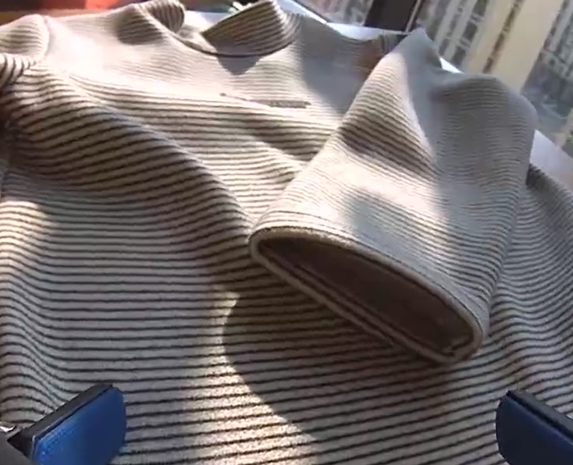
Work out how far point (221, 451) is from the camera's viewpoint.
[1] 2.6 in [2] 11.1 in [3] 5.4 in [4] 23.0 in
3
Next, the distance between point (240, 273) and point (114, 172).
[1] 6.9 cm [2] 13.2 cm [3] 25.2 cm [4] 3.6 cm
1
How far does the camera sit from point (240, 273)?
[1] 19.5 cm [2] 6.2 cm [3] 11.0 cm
1
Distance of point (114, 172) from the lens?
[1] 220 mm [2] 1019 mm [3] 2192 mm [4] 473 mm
1
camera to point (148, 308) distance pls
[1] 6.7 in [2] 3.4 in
1
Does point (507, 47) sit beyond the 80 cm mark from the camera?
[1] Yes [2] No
1
